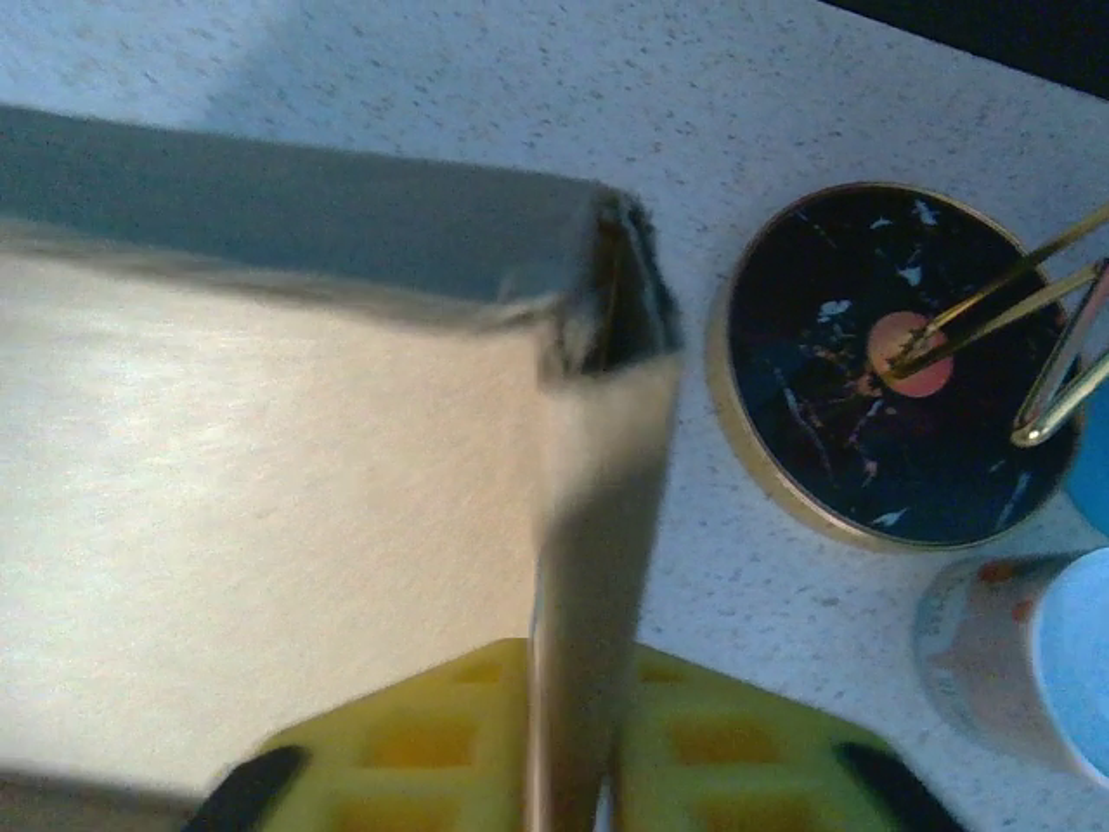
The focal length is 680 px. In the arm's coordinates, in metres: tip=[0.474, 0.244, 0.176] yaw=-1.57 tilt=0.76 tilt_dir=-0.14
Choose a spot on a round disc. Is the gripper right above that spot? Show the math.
Round disc: pixel (875, 463)
Where the gripper would land: (507, 644)
Gap right in the picture ≈ 0.137 m
Gap up in the picture ≈ 0.063 m
Picture right, in the arm's axes = (cos(yaw), sin(yaw)) = (cos(-1.57), sin(-1.57)) = (0.001, -1.000)
Picture up, in the arm's axes = (-sin(yaw), cos(yaw)) = (1.000, 0.001)
Move = gap right × picture right + gap up × picture up = 0.137 × (0.001, -1.000) + 0.063 × (1.000, 0.001) = (0.063, -0.137) m
Target = tip + move = (0.474, 0.244) + (0.063, -0.137) = (0.537, 0.107) m
Length of the move = √(0.063² + (-0.137)²) = 0.151 m
Lined up (within 0.02 m)? 0.151 ≥ 0.02, so no
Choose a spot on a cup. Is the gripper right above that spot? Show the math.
Cup: pixel (1011, 633)
Where the gripper would land: (507, 644)
Gap right in the picture ≈ 0.157 m
Gap up in the picture ≈ 0.002 m
Picture right, in the arm's axes = (cos(yaw), sin(yaw)) = (cos(-1.57), sin(-1.57)) = (0.001, -1.000)
Picture up, in the arm's axes = (-sin(yaw), cos(yaw)) = (1.000, 0.001)
Move = gap right × picture right + gap up × picture up = 0.157 × (0.001, -1.000) + 0.002 × (1.000, 0.001) = (0.002, -0.157) m
Target = tip + move = (0.474, 0.244) + (0.002, -0.157) = (0.476, 0.087) m
Length of the move = √(0.002² + (-0.157)²) = 0.157 m
Lined up (within 0.02 m)? 0.157 ≥ 0.02, so no
